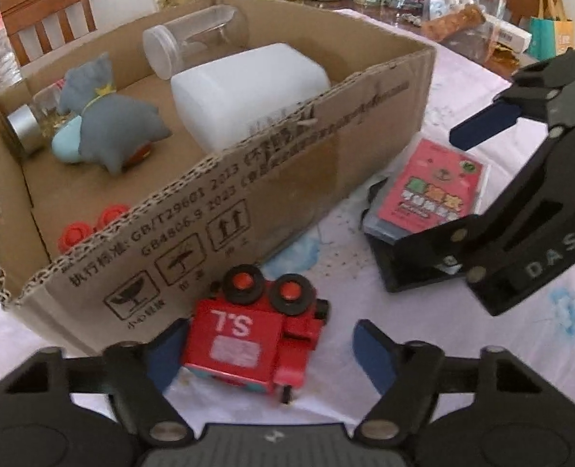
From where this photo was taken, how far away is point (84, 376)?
7.7 cm
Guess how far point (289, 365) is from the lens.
13.0 cm
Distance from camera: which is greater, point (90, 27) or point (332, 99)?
point (90, 27)
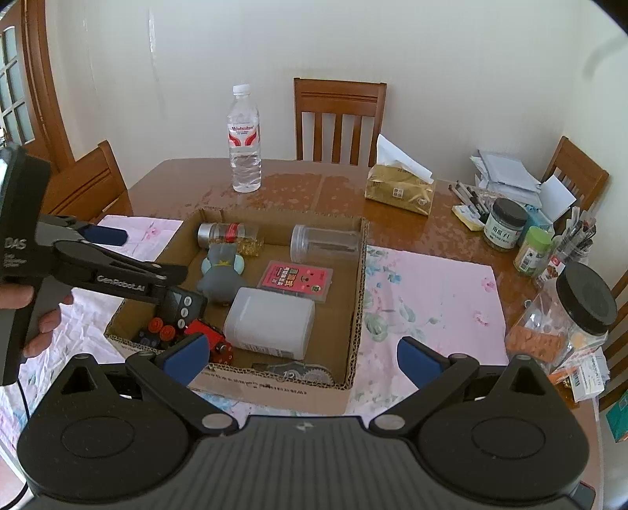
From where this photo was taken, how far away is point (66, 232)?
18.1 cm
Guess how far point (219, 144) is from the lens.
134.1 cm
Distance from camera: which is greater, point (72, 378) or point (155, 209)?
point (155, 209)
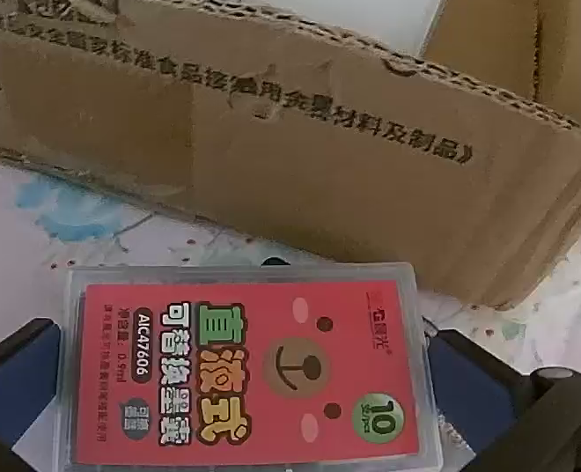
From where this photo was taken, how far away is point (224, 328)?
13.8 cm
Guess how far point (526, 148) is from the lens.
12.6 cm
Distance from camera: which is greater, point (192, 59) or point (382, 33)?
point (382, 33)
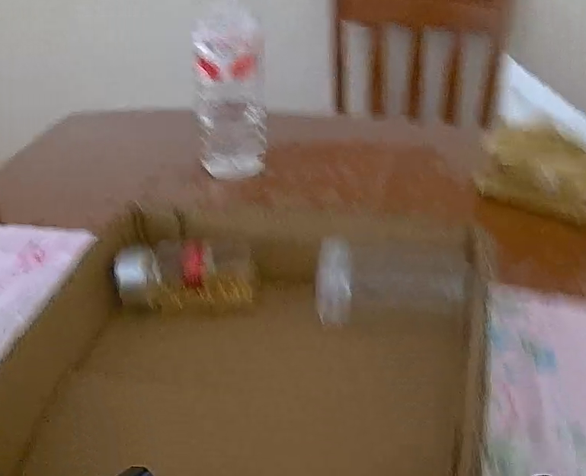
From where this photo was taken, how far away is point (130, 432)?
30.3 cm
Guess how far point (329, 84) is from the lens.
132.1 cm
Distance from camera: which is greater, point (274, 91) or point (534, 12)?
point (274, 91)
